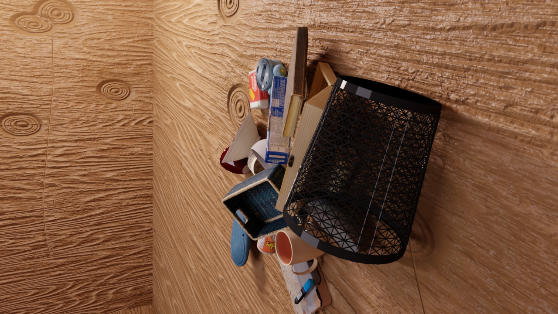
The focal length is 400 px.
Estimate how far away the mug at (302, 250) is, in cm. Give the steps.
Edge pixels: (275, 236), (317, 265)
Actual size ~ 11.9 cm
Apparent size = sqrt((317 - 275)**2 + (265 - 236)**2) = 51 px
Distance = focal length * actual size / apparent size = 400 * 11.9 / 51 = 93.3 cm
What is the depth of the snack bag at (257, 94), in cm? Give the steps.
Edge pixels: (254, 70), (256, 108)
Actual size ~ 11.6 cm
Apparent size = sqrt((256 - 254)**2 + (108 - 70)**2) = 38 px
Distance = focal length * actual size / apparent size = 400 * 11.6 / 38 = 122.1 cm
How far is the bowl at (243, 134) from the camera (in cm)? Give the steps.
Edge pixels: (250, 112), (223, 162)
Actual size ~ 17.4 cm
Apparent size = sqrt((250 - 223)**2 + (162 - 112)**2) = 57 px
Distance = focal length * actual size / apparent size = 400 * 17.4 / 57 = 122.1 cm
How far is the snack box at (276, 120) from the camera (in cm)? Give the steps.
Edge pixels: (283, 77), (276, 163)
Actual size ~ 21.1 cm
Apparent size = sqrt((283 - 276)**2 + (163 - 77)**2) = 86 px
Distance = focal length * actual size / apparent size = 400 * 21.1 / 86 = 98.1 cm
